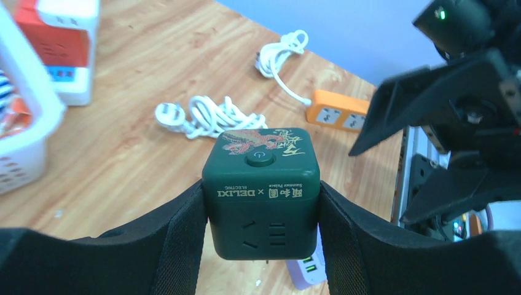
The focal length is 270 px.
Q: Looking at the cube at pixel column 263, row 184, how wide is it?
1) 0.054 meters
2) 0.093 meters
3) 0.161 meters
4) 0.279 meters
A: 1)
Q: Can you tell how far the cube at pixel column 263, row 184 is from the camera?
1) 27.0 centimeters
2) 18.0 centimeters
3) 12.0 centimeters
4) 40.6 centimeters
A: 3)
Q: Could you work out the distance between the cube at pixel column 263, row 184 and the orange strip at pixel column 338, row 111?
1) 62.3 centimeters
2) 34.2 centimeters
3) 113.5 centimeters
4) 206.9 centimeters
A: 2)
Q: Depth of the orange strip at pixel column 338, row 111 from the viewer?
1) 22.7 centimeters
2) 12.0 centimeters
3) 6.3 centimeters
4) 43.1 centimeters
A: 4)
